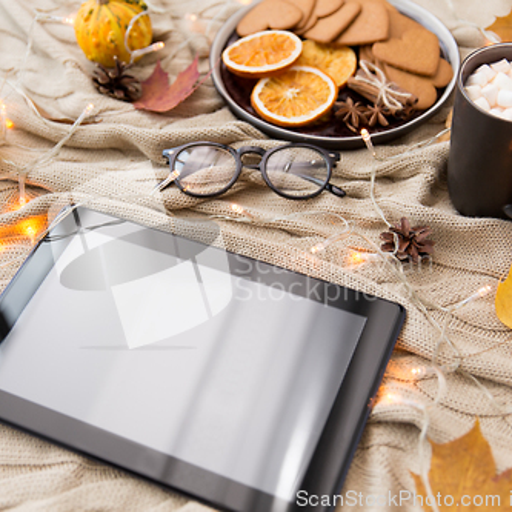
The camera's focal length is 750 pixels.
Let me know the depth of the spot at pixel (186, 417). 48.4 centimeters
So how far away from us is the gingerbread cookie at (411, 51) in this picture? 61.5 centimeters
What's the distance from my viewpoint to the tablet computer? 50.1 centimeters
